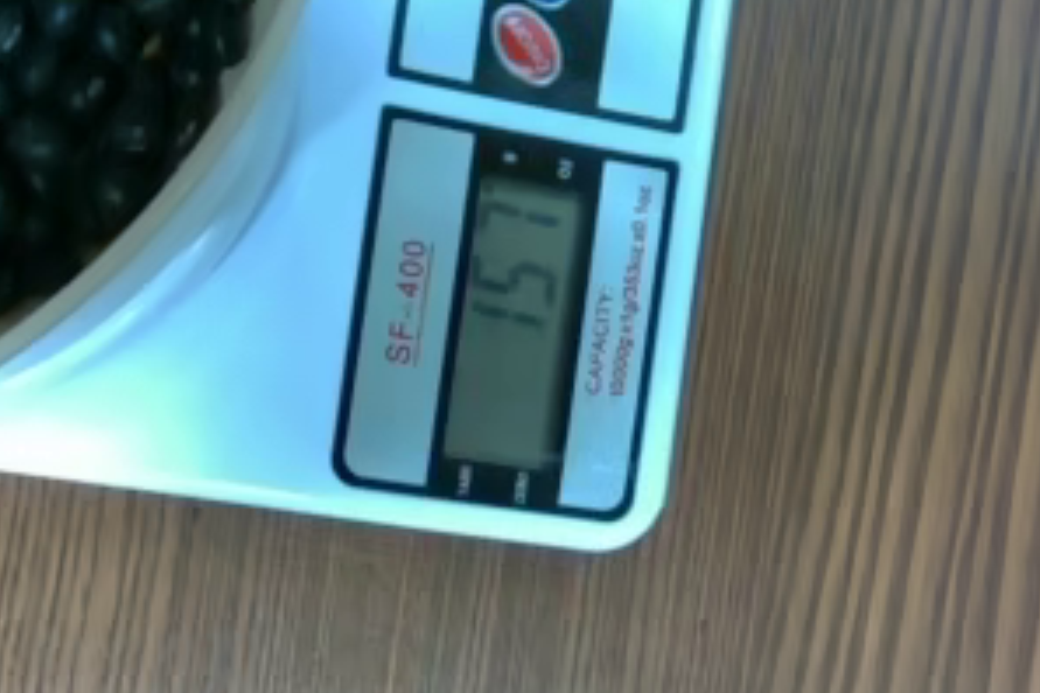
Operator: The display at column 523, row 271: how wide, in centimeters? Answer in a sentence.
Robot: For the display at column 523, row 271, the width is 1.9 centimeters.
